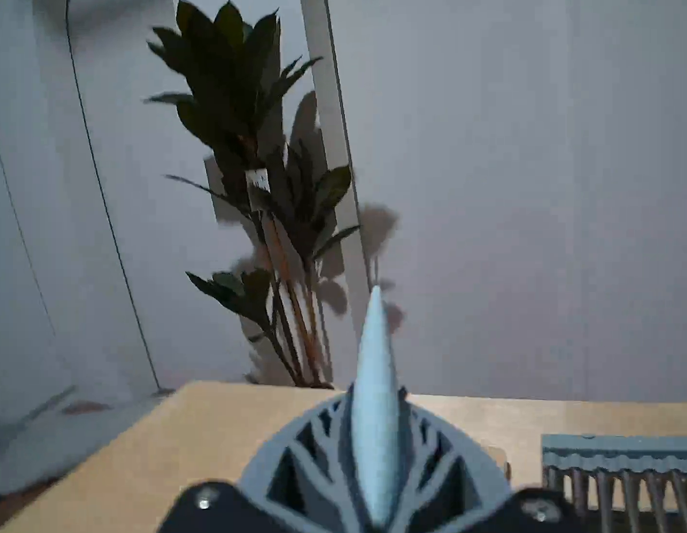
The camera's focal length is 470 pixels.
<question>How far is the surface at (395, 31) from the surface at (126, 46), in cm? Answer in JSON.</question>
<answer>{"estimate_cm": 118.2}</answer>
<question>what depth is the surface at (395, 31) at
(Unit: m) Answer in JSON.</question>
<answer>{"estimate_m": 1.533}</answer>
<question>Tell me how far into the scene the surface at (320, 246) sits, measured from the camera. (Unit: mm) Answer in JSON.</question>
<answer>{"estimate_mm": 1625}</answer>
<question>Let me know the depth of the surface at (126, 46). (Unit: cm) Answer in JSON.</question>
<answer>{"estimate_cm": 194.0}</answer>
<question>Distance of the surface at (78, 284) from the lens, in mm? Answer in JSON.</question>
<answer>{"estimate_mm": 2215}</answer>
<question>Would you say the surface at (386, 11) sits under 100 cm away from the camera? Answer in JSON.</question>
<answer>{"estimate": false}</answer>
